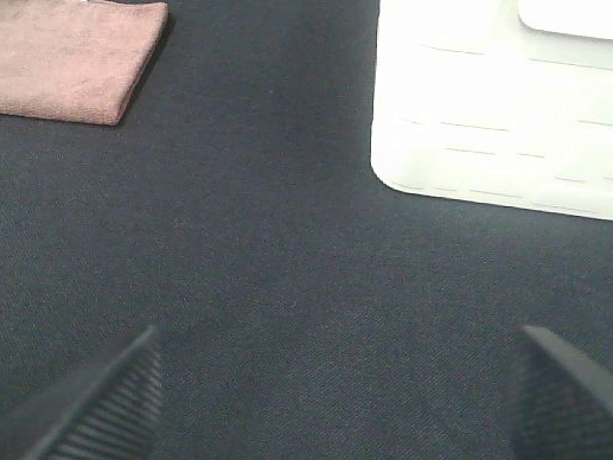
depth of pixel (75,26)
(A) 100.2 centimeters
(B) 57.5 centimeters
B

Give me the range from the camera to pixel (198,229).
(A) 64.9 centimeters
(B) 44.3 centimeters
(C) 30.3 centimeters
B

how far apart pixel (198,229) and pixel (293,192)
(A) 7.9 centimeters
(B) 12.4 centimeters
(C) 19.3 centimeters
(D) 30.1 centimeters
A

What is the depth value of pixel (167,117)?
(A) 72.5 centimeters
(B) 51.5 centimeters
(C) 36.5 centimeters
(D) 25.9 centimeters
B

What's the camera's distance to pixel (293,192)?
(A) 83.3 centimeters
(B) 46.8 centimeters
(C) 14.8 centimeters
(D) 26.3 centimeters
B

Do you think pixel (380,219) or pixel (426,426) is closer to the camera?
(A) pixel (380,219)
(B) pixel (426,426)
B

